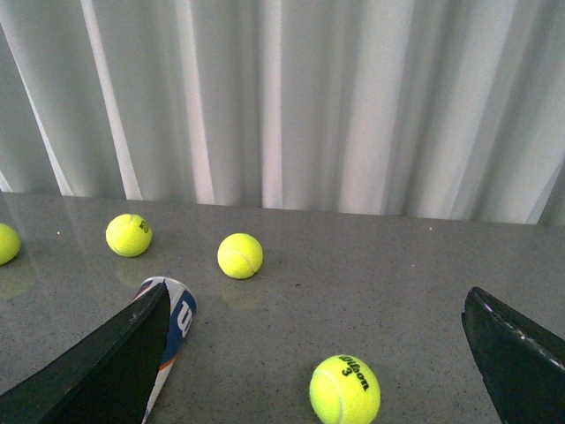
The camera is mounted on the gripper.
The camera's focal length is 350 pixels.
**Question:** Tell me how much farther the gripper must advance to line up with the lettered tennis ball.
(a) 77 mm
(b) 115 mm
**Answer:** b

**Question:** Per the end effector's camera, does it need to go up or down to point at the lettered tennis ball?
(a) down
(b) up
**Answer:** a

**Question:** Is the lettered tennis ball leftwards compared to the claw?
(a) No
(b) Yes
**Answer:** a

